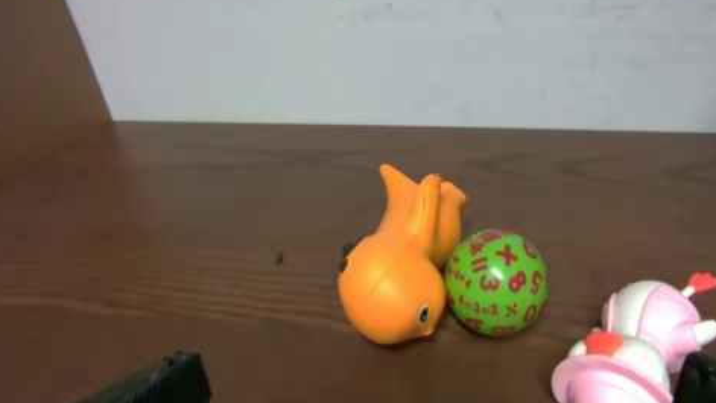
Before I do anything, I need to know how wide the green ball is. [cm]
6.2
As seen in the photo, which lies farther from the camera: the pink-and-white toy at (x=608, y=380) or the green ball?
green ball
